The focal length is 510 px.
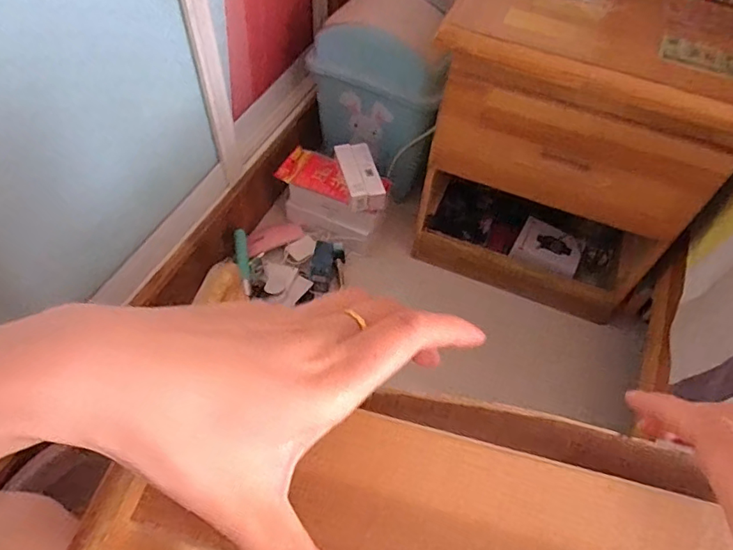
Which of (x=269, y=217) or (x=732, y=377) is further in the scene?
(x=269, y=217)

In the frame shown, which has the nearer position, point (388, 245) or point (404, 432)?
point (404, 432)

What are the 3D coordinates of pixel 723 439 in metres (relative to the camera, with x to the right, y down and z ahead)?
(0.139, 0.064, 0.199)

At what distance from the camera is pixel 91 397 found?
0.534 feet

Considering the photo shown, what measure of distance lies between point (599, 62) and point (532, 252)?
420mm

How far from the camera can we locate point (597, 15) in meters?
0.669

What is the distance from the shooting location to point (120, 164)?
0.681 metres

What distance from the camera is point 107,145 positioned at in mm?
652

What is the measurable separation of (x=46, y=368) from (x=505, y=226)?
96.0cm

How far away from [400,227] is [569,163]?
15.12 inches

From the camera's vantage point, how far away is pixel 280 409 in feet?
0.593

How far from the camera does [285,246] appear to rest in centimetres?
100.5

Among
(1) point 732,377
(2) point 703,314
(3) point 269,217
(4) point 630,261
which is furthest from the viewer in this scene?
(3) point 269,217

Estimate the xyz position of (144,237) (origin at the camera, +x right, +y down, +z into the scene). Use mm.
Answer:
(-335, -56, 770)

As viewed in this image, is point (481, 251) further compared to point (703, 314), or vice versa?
point (481, 251)

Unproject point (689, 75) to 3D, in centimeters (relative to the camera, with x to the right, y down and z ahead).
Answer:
(38.3, -23.6, 60.6)

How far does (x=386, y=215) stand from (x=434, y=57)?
313mm

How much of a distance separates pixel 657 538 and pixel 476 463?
0.259 feet

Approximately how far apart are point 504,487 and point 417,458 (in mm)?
39

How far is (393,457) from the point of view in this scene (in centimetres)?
23.1

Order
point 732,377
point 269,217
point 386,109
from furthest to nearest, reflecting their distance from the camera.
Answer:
point 269,217 → point 386,109 → point 732,377

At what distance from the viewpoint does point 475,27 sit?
610 mm

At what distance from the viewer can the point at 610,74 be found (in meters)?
0.615
